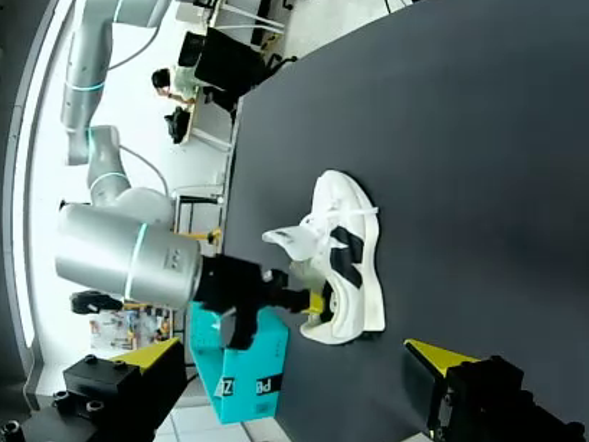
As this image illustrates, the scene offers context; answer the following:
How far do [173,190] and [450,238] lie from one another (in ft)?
10.771

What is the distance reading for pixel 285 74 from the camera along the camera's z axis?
829mm

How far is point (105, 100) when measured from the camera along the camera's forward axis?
268.7 cm

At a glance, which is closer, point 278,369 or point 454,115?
point 454,115

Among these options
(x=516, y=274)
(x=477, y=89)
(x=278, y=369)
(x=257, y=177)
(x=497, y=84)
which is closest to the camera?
(x=516, y=274)

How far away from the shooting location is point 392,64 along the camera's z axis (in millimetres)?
458

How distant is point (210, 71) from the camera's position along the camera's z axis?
2.111m

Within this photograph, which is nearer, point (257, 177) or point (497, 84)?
point (497, 84)

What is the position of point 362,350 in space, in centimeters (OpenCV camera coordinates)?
(11.5, 21.9, 47.5)

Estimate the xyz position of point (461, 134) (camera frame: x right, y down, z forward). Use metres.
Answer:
(0.218, -0.115, 0.345)

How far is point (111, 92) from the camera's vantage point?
2702 mm

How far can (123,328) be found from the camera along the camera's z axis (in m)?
3.144

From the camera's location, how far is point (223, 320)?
0.373 metres

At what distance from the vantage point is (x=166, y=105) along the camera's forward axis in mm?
3022

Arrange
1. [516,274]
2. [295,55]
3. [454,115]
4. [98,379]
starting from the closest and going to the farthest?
[98,379], [516,274], [454,115], [295,55]

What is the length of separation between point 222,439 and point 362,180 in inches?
132.56

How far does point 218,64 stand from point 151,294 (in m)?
2.270

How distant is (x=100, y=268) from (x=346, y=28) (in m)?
2.193

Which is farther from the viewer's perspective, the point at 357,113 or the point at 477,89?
the point at 357,113

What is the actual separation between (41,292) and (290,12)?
13.969 feet

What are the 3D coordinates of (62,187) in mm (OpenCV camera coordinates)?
(-2549, -388, 2628)

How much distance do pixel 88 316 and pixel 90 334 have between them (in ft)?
0.876

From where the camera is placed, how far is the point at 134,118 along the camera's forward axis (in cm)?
288.1
